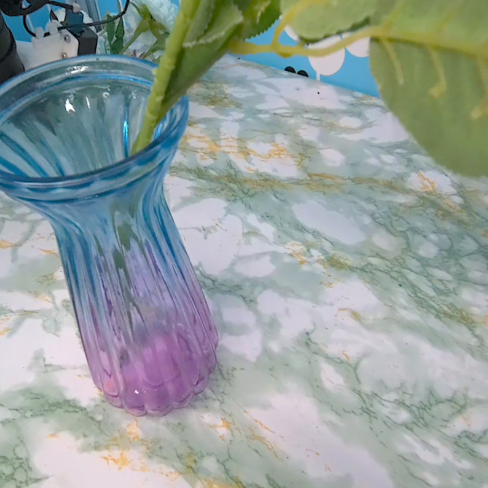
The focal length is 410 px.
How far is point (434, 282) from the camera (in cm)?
40.0
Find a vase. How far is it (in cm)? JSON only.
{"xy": [48, 136], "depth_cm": 22.1}
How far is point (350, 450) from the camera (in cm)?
31.4
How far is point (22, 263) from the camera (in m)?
0.44
